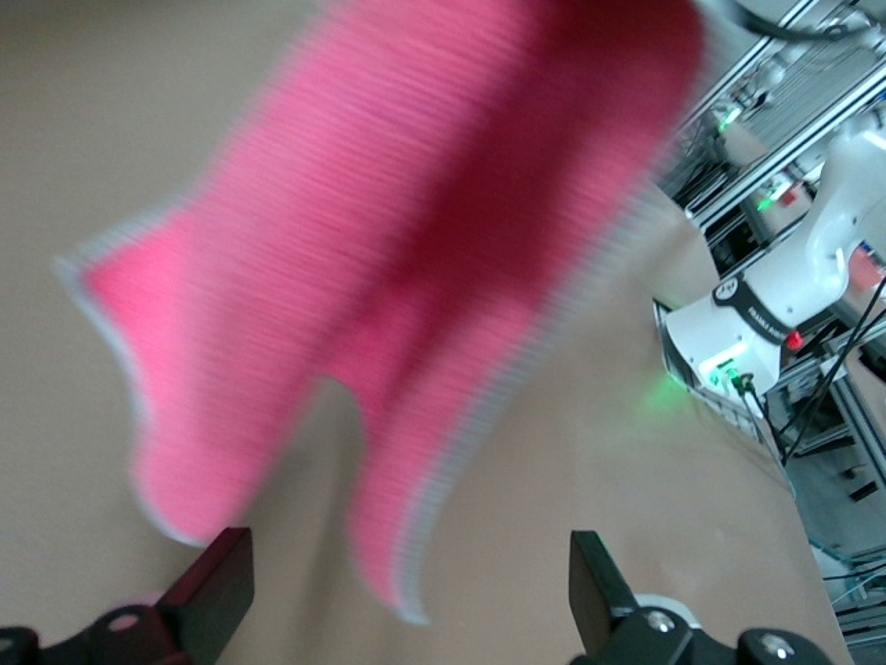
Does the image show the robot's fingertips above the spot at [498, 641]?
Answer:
yes
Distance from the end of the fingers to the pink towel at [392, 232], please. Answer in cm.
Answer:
9 cm
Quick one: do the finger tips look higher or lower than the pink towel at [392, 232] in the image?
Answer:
lower
